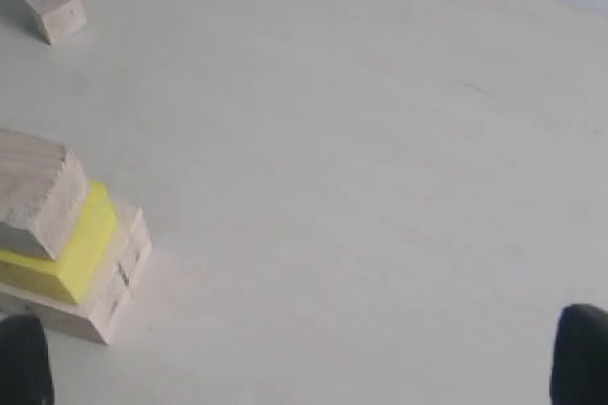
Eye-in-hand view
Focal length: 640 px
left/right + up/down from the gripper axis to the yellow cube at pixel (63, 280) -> Left 12.8 centimetres / down 10.6 centimetres
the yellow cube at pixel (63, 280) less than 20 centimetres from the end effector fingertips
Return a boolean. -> False
